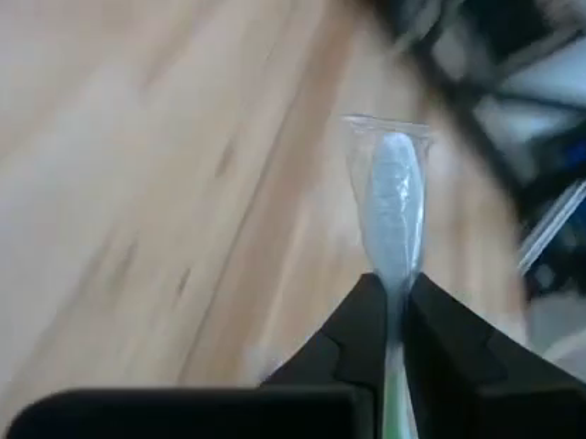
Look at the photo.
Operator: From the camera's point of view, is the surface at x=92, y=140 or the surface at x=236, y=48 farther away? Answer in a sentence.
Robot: The surface at x=236, y=48 is further.
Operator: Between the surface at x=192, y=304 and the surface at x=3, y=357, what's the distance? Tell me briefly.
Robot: 7.2cm or so.
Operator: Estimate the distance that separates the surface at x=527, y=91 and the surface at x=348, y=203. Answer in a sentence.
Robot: They're about 34.7cm apart.
